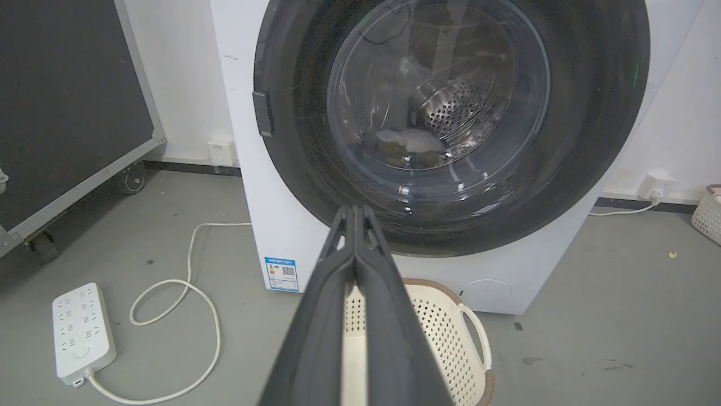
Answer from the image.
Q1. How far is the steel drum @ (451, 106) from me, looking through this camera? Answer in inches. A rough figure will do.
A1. Roughly 17 in.

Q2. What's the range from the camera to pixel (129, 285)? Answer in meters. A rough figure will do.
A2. Roughly 0.69 m.

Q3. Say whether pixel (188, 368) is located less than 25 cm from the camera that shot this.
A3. nope

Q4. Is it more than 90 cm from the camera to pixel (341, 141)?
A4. nope

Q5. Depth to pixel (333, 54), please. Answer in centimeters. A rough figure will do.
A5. I'd estimate 38 cm.

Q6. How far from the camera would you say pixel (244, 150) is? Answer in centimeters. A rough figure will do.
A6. 45 cm or so.

